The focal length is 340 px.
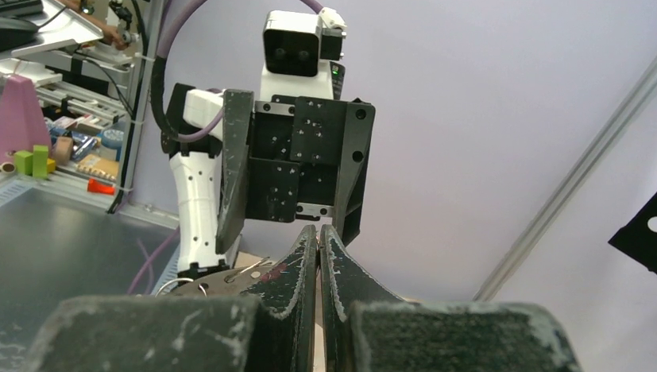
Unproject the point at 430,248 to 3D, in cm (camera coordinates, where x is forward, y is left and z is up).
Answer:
(93.8, -28.1, -17.1)

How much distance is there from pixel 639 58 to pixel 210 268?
96.5 cm

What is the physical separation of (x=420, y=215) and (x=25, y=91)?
3.138 ft

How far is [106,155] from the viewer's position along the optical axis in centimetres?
92.6

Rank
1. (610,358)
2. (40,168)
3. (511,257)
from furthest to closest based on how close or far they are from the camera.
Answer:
(511,257)
(40,168)
(610,358)

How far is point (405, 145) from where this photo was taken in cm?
80.1

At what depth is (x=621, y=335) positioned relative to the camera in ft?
2.170

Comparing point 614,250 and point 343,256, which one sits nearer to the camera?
point 343,256

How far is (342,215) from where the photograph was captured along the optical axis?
0.234 m

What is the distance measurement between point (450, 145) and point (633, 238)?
38.4 centimetres

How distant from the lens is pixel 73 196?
0.775m

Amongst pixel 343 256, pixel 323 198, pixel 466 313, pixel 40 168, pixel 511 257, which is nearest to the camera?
pixel 466 313

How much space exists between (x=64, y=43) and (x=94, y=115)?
70.6 cm

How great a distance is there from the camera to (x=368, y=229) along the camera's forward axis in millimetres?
902

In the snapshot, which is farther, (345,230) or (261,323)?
(345,230)

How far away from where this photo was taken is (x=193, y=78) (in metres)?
0.716

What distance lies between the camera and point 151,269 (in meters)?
0.688

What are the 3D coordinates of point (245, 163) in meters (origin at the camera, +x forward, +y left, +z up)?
(0.235, 0.056, 0.015)

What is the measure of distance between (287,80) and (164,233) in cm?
65.5

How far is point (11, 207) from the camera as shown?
0.683m

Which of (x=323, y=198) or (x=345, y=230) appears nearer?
(x=345, y=230)

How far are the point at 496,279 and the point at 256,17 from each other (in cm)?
91.4

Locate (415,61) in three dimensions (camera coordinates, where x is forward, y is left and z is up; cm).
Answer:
(71.9, -18.3, 26.1)
